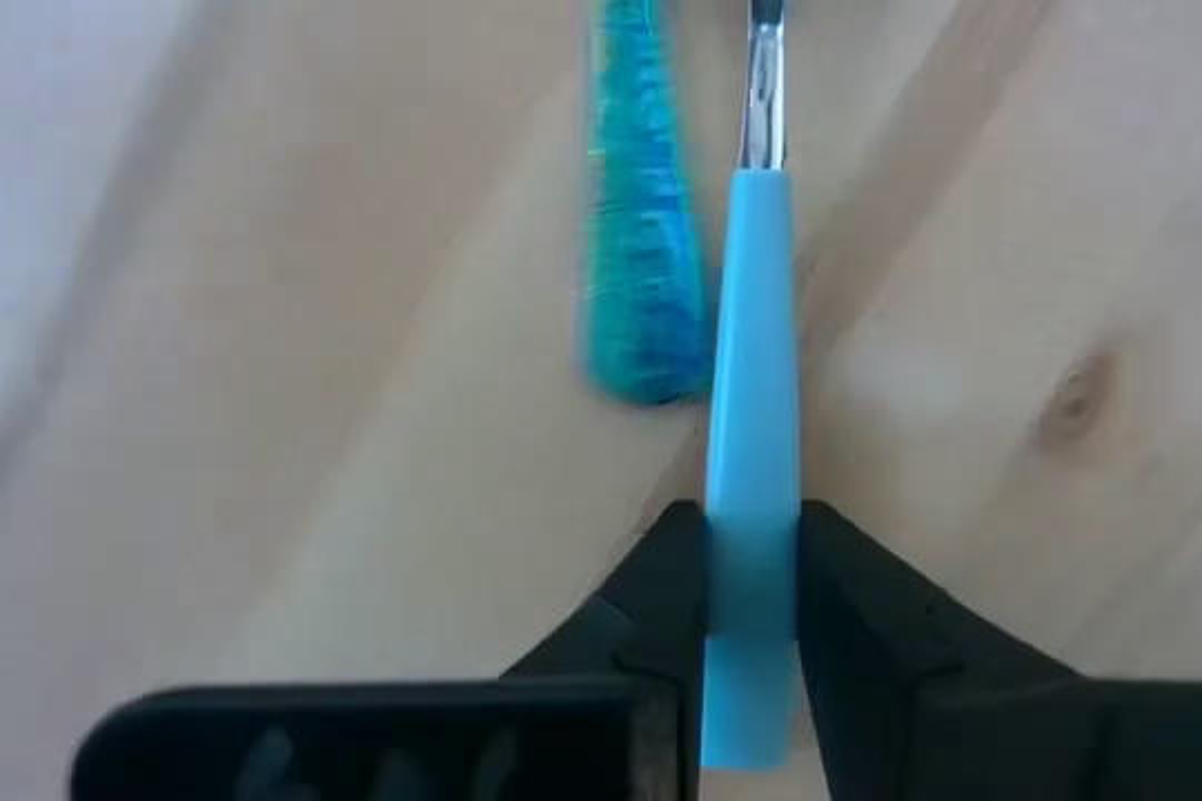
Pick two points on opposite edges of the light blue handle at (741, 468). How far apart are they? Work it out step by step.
Actual span ≈ 1.2 cm
Endpoints: (709, 468), (798, 470)
Span in the image = √((798 − 709)² + (470 − 468)²) = 89 px
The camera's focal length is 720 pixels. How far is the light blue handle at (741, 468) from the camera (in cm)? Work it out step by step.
Distance = focal length × actual span / span in the image = 720 × 1.2 / 89 = 9.7 cm
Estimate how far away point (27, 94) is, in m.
0.11
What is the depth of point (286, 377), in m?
0.11
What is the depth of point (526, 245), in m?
0.11
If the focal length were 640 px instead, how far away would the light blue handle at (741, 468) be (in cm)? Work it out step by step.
Distance = focal length × actual span / span in the image = 640 × 1.2 / 89 = 8.6 cm
